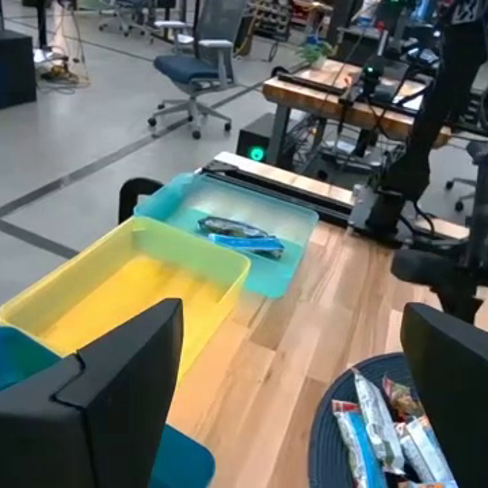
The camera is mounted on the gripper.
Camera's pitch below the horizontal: 33°
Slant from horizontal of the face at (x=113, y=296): 3°
